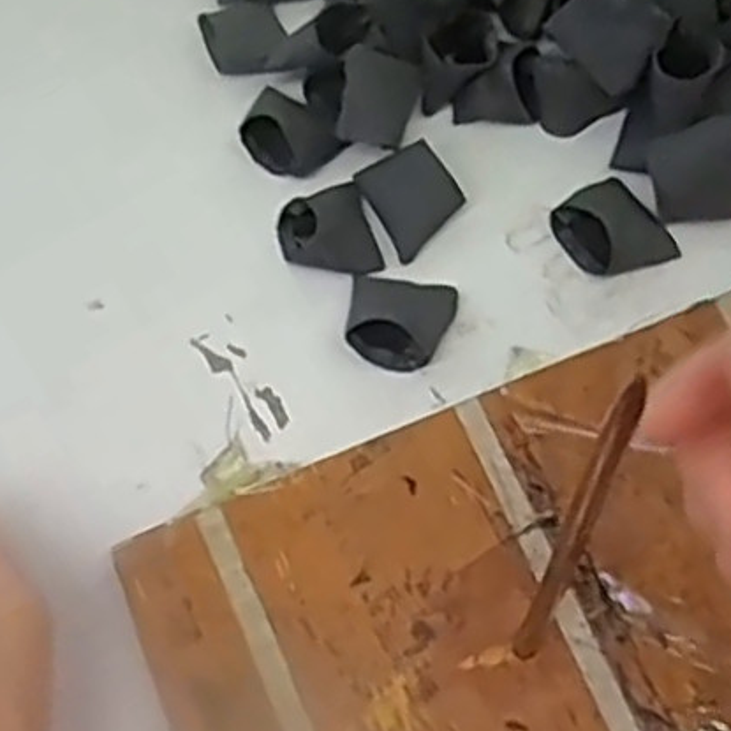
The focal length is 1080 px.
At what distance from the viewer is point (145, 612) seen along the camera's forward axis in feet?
1.227

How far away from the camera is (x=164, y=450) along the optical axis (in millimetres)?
407

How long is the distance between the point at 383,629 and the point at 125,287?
6.72 inches

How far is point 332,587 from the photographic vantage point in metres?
0.375

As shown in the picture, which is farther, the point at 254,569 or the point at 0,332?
the point at 0,332

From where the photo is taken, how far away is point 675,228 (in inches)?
16.99

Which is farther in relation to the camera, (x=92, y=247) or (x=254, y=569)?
(x=92, y=247)

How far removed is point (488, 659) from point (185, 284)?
0.187 m

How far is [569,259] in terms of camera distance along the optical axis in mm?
433

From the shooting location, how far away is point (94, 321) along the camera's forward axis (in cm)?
42.9

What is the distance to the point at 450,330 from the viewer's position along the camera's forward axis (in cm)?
42.4

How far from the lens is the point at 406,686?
36.2 cm

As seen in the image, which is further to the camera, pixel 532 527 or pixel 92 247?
pixel 92 247

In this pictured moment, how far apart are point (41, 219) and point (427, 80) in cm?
16.9

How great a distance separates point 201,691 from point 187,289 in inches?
6.15

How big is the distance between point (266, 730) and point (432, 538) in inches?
3.34

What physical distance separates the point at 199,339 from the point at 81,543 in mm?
90

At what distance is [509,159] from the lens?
448 millimetres

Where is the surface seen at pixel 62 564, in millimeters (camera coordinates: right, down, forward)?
(-108, 71, 388)

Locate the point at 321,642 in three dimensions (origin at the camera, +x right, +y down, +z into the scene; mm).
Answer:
(-15, 94, 368)

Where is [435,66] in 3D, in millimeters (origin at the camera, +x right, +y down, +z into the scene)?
(28, -121, 435)
